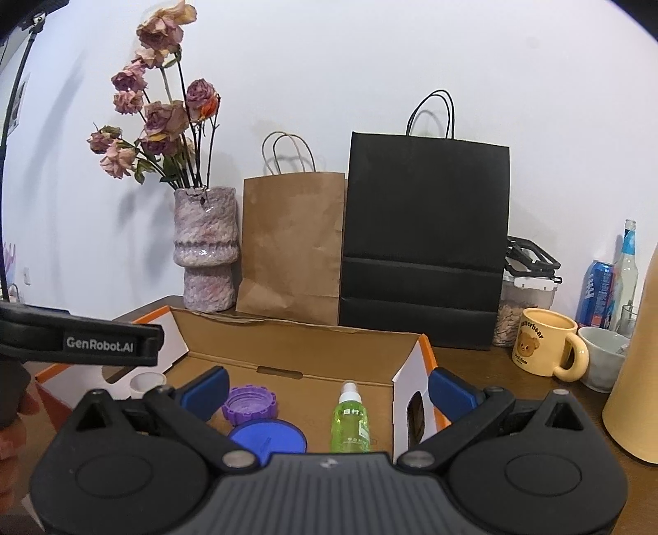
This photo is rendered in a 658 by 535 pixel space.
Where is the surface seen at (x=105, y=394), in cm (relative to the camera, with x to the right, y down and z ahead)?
(-6.9, 3.0, 7.2)

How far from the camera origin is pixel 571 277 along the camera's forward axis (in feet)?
1.62

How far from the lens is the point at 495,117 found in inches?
17.73

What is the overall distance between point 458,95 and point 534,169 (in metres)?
0.21

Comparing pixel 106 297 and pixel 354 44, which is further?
pixel 106 297

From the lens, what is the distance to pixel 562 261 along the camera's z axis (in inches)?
19.33

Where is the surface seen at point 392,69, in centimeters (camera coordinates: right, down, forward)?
(12.2, -44.8, 46.8)

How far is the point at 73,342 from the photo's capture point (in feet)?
0.31

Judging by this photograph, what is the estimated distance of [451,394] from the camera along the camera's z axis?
11.1 centimetres

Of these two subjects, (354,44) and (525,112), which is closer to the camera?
(525,112)

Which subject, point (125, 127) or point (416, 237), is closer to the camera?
point (416, 237)

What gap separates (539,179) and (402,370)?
1.541ft

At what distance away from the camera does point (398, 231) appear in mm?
449

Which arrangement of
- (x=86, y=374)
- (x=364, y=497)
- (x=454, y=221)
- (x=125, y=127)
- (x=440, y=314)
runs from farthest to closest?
(x=125, y=127) → (x=440, y=314) → (x=454, y=221) → (x=86, y=374) → (x=364, y=497)

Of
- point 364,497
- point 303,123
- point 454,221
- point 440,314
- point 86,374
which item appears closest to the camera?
point 364,497

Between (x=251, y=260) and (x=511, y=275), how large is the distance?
0.47 meters

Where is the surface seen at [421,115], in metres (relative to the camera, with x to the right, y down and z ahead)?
(0.172, -0.345, 0.487)

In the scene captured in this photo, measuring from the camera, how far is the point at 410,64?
0.46 m

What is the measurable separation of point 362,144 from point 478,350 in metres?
0.38

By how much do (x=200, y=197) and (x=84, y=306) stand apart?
76.9 centimetres

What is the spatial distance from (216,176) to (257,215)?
16.3 centimetres

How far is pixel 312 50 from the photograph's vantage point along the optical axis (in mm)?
486

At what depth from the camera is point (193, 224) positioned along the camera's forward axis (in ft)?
1.67
